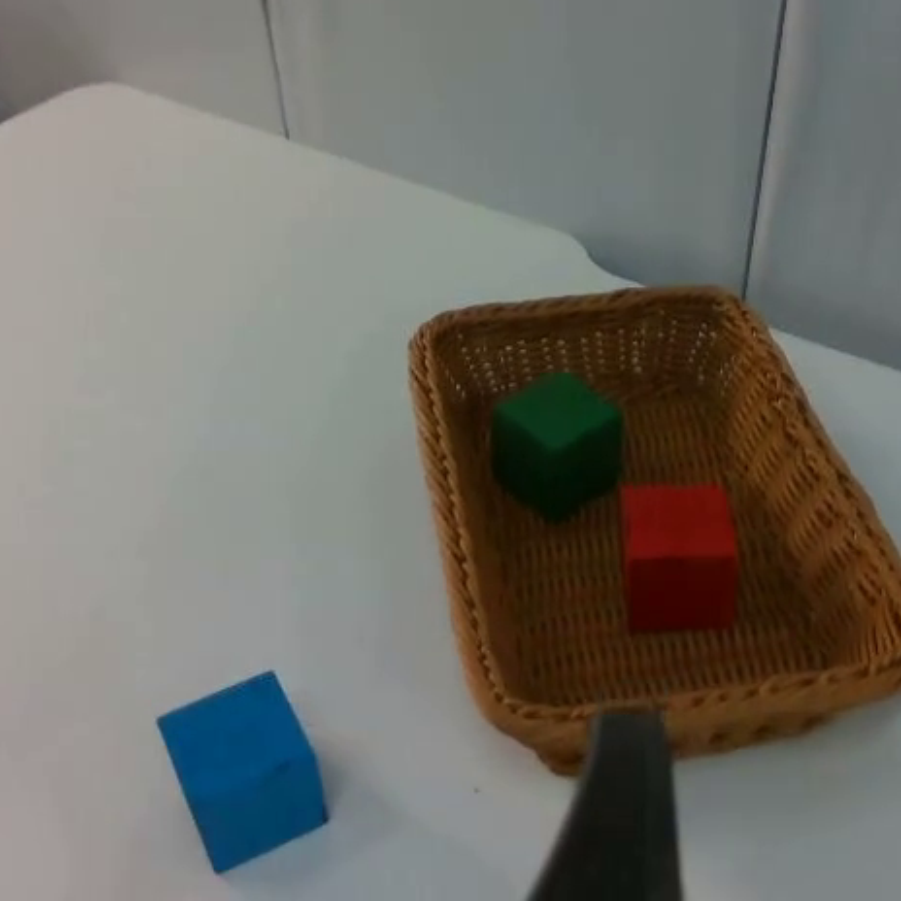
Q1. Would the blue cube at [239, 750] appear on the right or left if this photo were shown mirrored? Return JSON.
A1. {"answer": "right"}

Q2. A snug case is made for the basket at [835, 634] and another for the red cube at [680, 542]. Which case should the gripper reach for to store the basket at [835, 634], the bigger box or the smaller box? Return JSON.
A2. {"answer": "the bigger box"}

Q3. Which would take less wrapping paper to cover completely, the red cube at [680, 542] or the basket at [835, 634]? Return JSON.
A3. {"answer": "the red cube"}

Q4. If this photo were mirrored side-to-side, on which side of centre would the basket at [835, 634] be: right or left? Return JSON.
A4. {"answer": "left"}

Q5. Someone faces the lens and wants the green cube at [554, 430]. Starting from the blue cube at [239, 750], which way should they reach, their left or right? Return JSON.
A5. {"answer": "left"}

